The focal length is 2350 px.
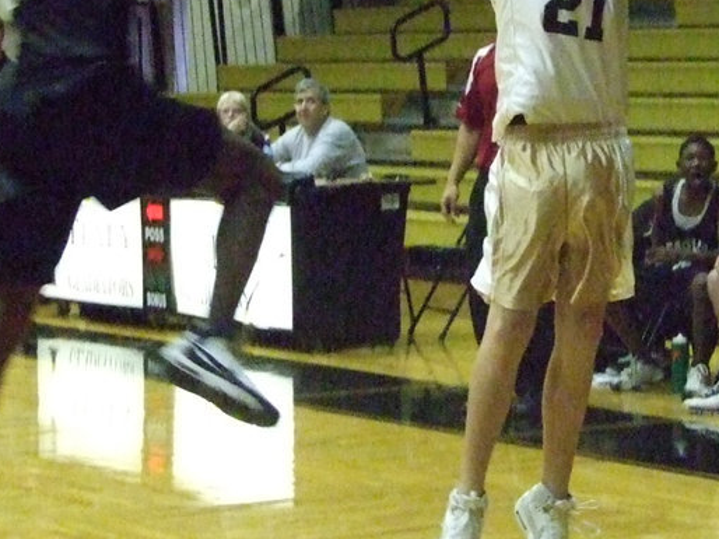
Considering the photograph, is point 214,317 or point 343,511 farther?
point 343,511

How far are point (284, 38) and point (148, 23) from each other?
2.54 metres

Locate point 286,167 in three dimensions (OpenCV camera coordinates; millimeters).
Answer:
(-390, -542, 12482)

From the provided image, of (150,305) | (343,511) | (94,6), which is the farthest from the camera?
(150,305)

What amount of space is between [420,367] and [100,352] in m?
1.74

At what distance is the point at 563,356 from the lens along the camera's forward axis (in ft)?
19.5

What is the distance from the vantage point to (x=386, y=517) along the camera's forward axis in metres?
7.31

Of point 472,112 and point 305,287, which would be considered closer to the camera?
point 472,112

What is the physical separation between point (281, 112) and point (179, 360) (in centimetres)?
1272

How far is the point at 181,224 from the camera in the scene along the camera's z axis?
13041 mm

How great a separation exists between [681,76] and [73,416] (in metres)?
6.98

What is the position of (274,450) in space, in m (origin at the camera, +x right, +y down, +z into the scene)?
(-0.31, 0.67, 8.75)

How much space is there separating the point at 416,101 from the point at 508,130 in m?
11.2

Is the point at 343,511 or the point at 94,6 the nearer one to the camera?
the point at 94,6

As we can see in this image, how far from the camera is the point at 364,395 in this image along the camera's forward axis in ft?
34.3

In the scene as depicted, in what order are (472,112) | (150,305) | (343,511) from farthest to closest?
1. (150,305)
2. (472,112)
3. (343,511)

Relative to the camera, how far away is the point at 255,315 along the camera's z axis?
12585mm

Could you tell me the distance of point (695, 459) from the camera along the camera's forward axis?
8517mm

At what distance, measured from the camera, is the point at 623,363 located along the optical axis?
1099cm

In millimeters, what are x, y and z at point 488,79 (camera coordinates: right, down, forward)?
(516, -758, 9346)

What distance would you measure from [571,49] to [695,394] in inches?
185

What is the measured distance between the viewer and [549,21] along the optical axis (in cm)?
576

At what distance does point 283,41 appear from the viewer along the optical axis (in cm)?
1858
